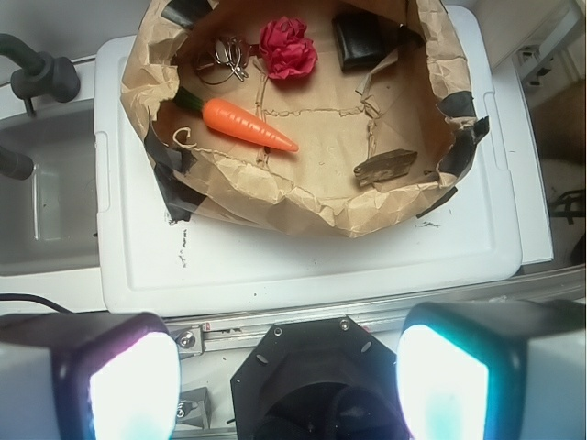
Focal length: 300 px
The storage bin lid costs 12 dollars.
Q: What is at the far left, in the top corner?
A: A dark grey faucet
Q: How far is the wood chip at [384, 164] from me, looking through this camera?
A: 27.9 cm
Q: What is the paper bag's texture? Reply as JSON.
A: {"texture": "crumpled"}
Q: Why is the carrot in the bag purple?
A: The carrot in the bag is actually orange, not purple.
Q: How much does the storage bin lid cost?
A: The storage bin lid costs 12 dollars.
